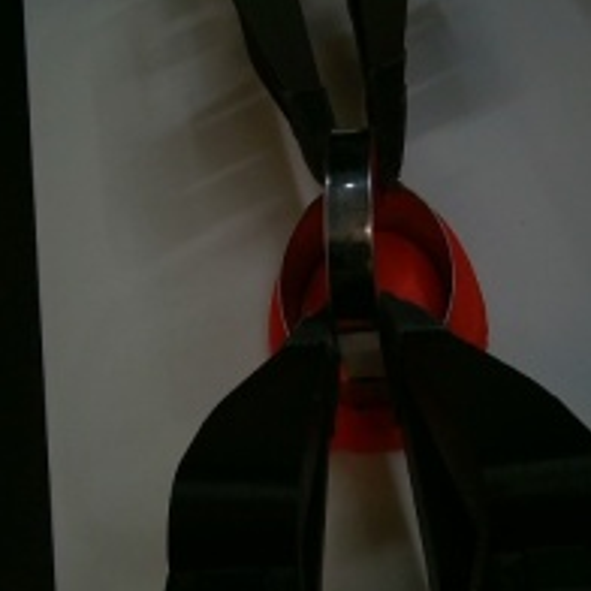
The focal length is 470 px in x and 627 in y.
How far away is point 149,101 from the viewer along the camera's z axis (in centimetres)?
22.4

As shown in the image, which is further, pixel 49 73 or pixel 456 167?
pixel 49 73

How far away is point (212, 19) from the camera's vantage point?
23.3 cm

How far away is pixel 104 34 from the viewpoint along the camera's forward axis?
246 mm

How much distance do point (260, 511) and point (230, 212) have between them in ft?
0.440

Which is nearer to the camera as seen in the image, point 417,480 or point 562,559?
point 562,559

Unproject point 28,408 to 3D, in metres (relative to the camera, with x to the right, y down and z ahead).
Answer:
(-0.101, 0.032, 0.186)

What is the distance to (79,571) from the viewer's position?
16.2 centimetres

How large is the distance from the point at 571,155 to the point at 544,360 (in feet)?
0.207

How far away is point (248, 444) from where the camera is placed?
0.082 meters

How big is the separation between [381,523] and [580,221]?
0.346ft

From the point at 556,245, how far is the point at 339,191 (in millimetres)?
102

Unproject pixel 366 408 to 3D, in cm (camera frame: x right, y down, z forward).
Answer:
(2.3, 2.7, 15.0)

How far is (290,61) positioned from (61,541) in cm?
14.2

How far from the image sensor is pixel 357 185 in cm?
10.0

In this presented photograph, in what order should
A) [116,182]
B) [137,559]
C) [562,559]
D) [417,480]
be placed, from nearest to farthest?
[562,559]
[417,480]
[137,559]
[116,182]

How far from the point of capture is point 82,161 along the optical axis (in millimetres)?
221

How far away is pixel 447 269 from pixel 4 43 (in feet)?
0.825

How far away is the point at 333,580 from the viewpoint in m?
0.144

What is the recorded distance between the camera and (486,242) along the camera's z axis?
166 mm

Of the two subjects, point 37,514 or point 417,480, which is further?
point 37,514

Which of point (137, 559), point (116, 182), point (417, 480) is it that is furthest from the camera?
point (116, 182)

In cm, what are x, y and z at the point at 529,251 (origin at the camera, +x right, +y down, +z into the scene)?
(8.3, -1.2, 16.1)
